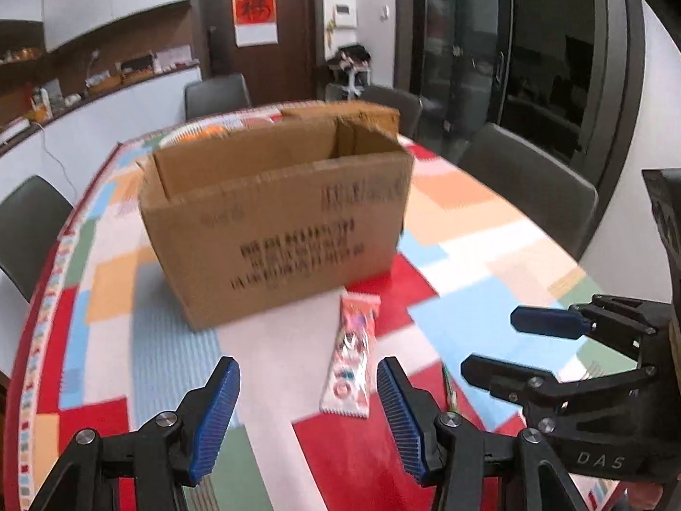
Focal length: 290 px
**Question:** What's bigger in reality, the box seen at (257, 220) or the pink wrapper seen at (350, 384)?
**Answer:** The box.

**Question:** As seen in the frame, should the box seen at (257, 220) be carried up or down to reach the pink wrapper seen at (350, 384)?
**Answer:** Down.

